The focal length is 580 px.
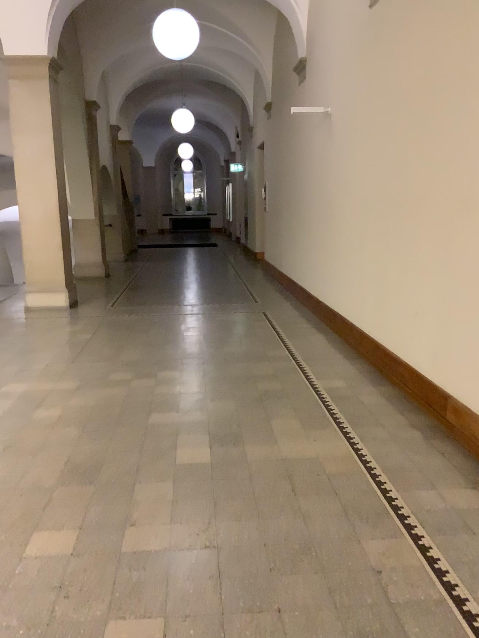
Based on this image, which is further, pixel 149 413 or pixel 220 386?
pixel 220 386

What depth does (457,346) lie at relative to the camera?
137 inches

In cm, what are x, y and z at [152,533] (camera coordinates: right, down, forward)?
(-38, 93, 251)

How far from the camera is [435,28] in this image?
12.2 ft

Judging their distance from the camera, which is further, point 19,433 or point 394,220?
point 394,220

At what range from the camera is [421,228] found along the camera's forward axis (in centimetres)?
398

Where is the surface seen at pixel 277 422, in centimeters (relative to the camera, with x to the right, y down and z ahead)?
(25, 67, 376)

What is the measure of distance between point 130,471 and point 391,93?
342 cm

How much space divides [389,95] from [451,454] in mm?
2850

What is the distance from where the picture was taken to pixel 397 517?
2615mm

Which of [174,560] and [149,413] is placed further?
[149,413]

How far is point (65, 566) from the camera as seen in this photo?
2.28m

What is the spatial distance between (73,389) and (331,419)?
197 centimetres

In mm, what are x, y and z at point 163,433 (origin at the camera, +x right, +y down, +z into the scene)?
(-474, 708, 3596)

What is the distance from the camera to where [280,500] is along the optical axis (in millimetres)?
2779

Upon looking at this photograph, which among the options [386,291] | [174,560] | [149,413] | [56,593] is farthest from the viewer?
[386,291]

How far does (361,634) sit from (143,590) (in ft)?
2.59

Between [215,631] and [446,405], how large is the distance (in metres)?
2.13

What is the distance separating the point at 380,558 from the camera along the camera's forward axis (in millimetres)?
2326

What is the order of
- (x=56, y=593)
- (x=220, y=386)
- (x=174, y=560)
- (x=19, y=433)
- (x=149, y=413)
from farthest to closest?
(x=220, y=386)
(x=149, y=413)
(x=19, y=433)
(x=174, y=560)
(x=56, y=593)

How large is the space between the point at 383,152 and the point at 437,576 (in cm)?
348

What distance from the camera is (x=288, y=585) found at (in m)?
2.17

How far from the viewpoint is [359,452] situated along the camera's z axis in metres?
3.29
